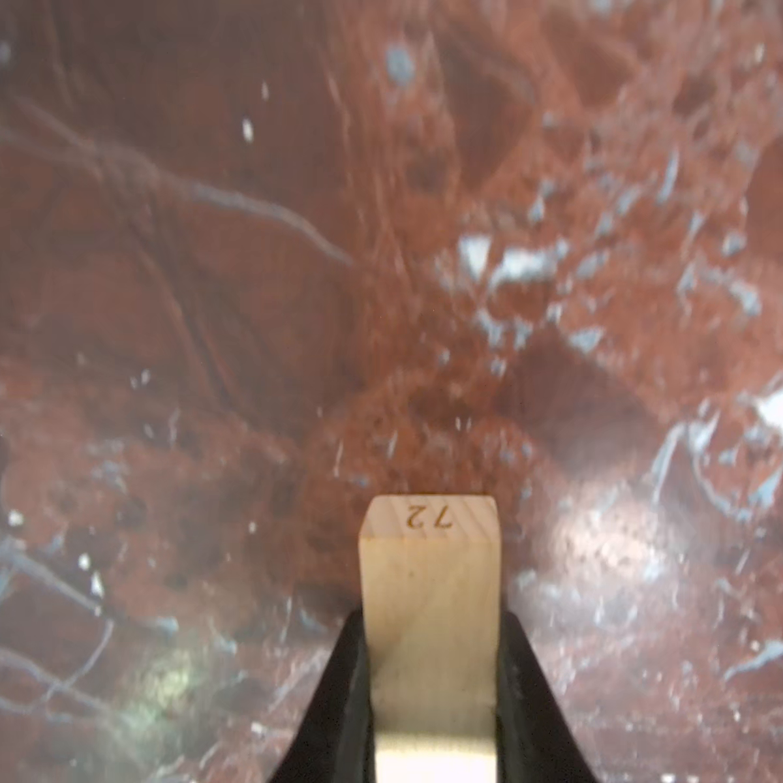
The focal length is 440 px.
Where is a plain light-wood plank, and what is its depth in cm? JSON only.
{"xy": [429, 542], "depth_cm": 7.7}
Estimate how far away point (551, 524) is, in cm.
9.2
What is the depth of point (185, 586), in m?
0.096
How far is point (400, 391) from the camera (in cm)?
8.5
